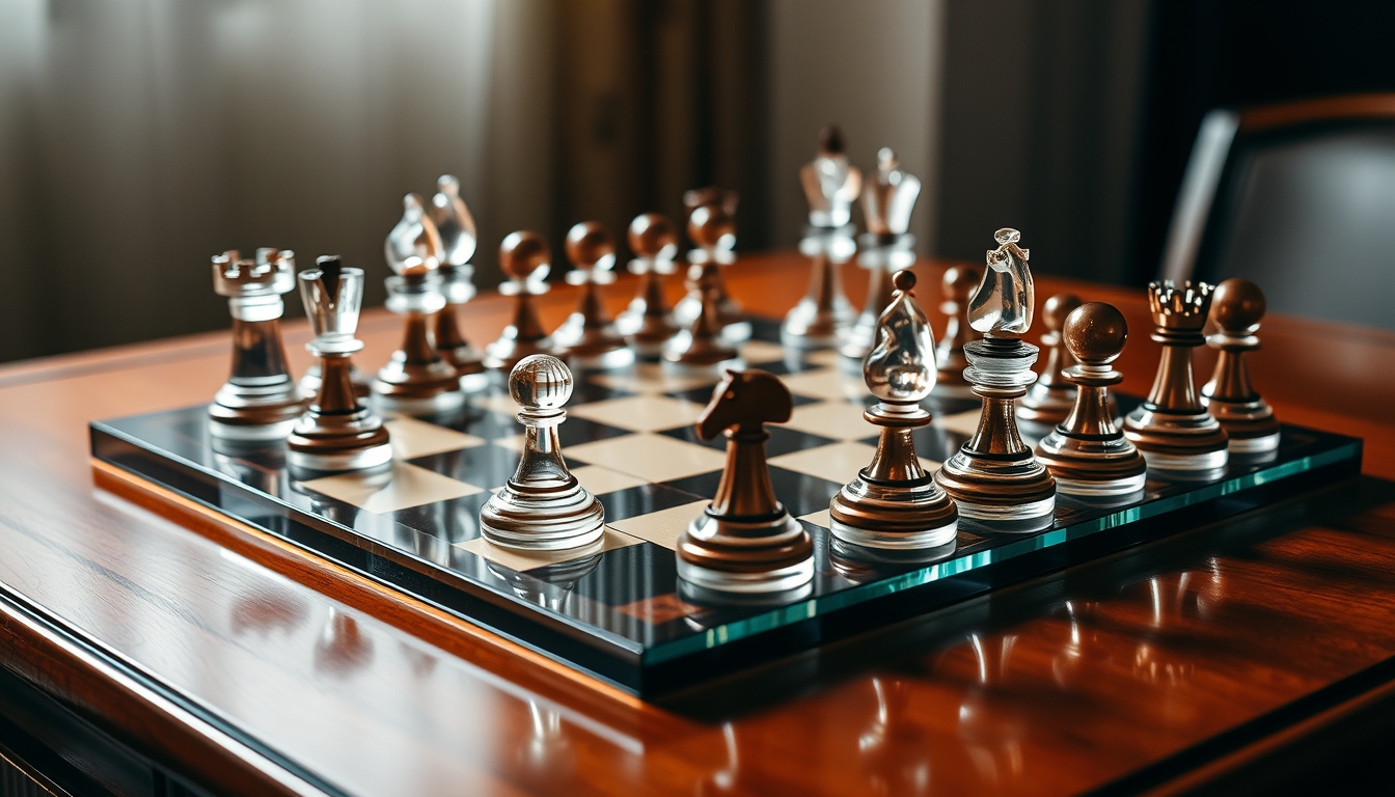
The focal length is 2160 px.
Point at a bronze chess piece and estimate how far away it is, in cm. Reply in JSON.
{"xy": [999, 385], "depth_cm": 71.2}
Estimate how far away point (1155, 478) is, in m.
0.75
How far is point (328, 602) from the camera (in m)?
0.67
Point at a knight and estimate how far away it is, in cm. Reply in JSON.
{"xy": [745, 498], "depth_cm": 64.6}
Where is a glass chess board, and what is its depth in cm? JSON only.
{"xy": [657, 497], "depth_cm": 73.9}
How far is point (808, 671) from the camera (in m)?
0.62
